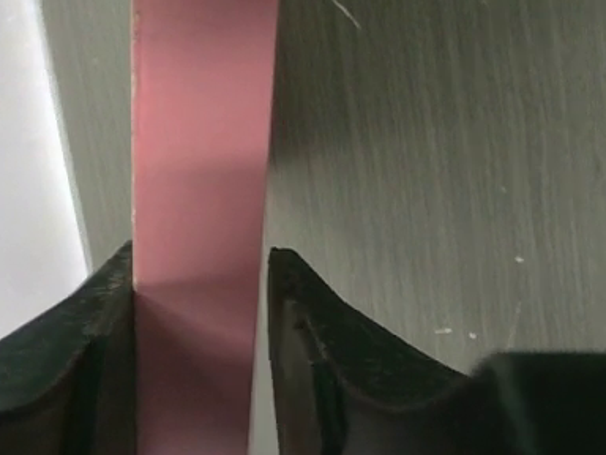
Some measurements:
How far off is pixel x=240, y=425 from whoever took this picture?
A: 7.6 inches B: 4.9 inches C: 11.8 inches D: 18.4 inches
B
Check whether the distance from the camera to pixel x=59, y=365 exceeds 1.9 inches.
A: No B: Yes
B
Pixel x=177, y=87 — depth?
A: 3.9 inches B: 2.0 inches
A
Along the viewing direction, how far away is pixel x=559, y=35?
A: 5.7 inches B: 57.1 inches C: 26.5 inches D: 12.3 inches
D
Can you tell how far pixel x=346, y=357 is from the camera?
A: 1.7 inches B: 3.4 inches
B
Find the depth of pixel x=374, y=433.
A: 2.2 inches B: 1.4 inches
A
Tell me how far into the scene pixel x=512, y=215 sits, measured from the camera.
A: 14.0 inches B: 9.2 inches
A
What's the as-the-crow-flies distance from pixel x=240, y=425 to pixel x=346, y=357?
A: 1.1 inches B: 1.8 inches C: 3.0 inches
B
